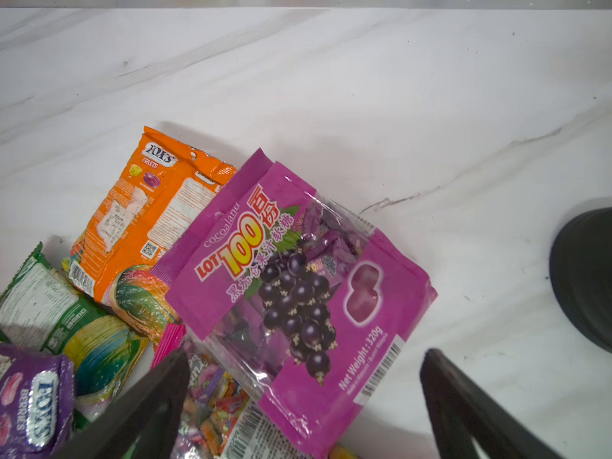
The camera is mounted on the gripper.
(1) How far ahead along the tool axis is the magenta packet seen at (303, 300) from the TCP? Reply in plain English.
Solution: To be level with the magenta packet seen at (303, 300), the gripper must still advance 7.3 cm.
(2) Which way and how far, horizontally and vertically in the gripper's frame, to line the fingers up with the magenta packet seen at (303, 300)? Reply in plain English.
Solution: The alignment correction needed for the magenta packet seen at (303, 300) in the tool frame is 0.2 cm left and 3.7 cm down.
